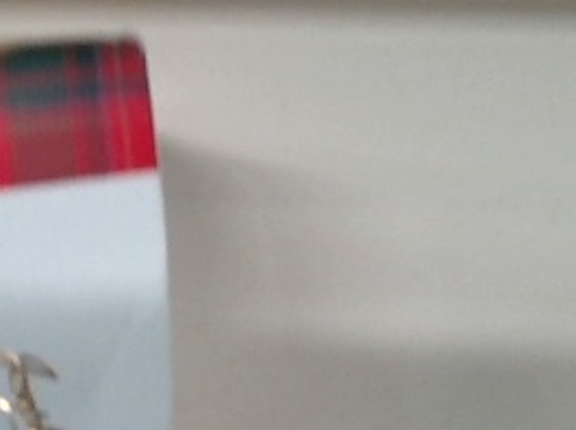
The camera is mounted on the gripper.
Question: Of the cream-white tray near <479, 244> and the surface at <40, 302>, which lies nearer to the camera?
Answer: The surface at <40, 302>.

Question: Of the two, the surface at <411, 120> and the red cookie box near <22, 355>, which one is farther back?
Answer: The surface at <411, 120>.

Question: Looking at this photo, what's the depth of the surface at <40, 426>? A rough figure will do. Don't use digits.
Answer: One hundred eight millimetres.

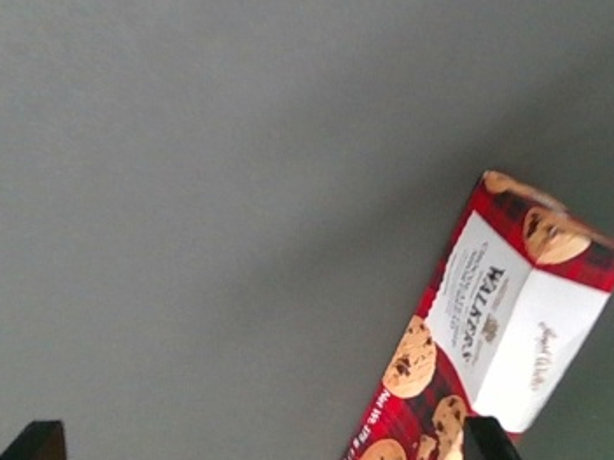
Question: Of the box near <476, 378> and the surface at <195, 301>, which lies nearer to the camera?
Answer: The box near <476, 378>.

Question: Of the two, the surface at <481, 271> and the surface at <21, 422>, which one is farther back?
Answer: The surface at <21, 422>.

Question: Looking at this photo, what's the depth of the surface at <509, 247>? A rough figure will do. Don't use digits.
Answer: Three hundred ten millimetres.

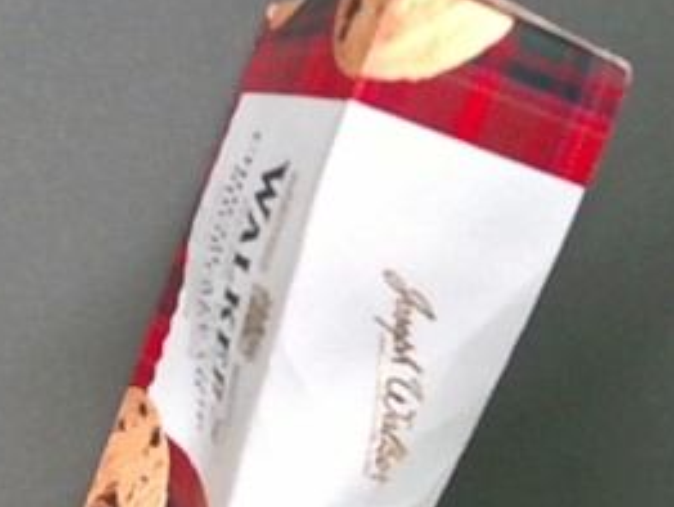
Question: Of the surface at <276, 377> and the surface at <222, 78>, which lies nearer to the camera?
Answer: The surface at <276, 377>.

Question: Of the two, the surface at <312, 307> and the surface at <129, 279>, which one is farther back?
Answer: The surface at <129, 279>.

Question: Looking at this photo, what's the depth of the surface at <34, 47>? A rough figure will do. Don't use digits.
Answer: Two hundred thirteen millimetres.

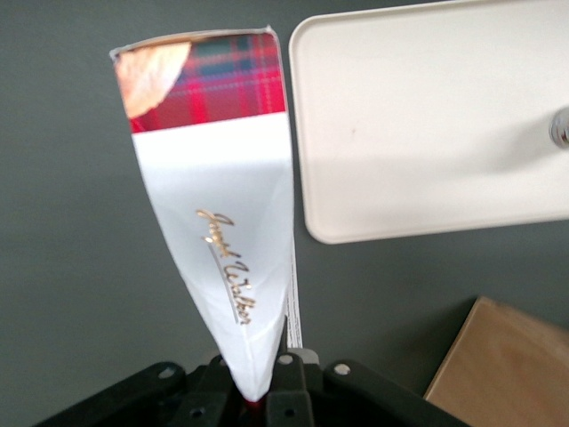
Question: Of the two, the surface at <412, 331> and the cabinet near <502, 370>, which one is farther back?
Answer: The surface at <412, 331>.

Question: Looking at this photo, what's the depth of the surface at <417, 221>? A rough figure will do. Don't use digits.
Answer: Four hundred forty-seven millimetres.

